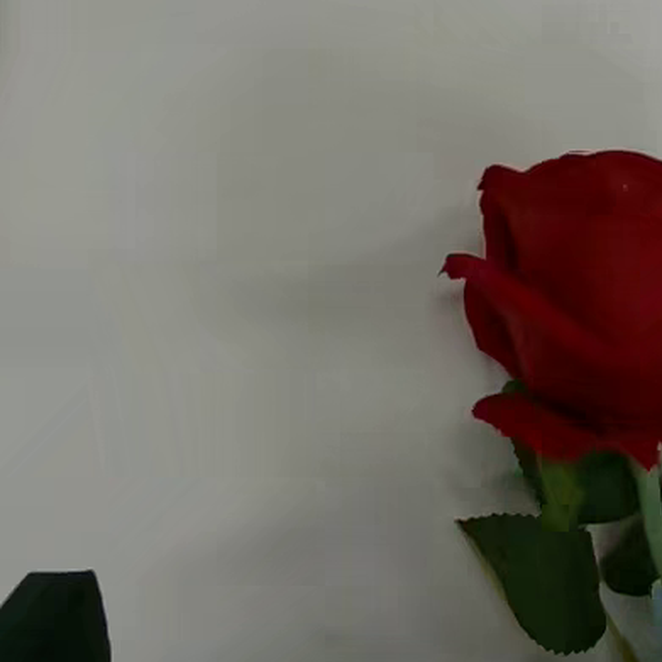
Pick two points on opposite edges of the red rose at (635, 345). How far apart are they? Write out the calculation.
Physical span ≈ 6.4 cm
Opposite edges: (609, 150), (652, 464)
Span in the image = √((652 − 609)² + (464 − 150)²) = 317 px
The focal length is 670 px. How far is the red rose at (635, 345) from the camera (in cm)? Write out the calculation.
Depth = focal length × physical span / span in the image = 670 × 6.4 / 317 = 13.5 cm
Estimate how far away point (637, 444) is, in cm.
13.3
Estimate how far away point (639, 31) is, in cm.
20.4
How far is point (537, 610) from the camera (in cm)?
18.4
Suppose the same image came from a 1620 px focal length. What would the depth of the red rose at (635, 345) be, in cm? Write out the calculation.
Depth = focal length × physical span / span in the image = 1620 × 6.4 / 317 = 32.7 cm
